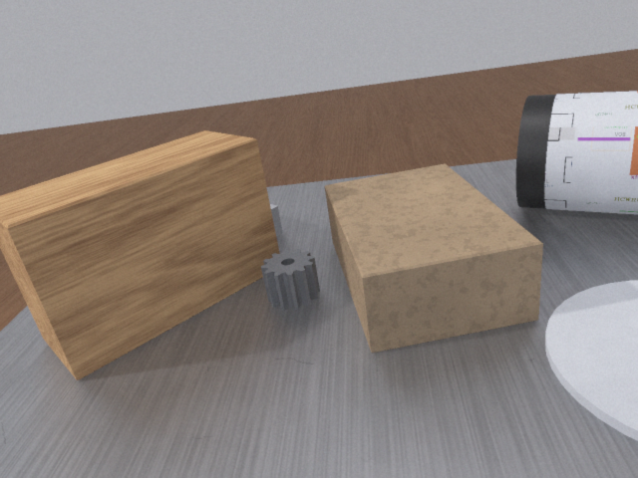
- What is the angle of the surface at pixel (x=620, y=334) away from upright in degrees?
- 90 degrees
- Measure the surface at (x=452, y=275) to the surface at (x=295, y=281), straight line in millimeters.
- 78mm
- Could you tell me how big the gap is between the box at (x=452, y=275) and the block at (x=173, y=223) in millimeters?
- 32mm
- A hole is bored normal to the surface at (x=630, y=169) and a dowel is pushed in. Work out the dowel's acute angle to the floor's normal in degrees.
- 85 degrees
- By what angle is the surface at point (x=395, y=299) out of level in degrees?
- 90 degrees
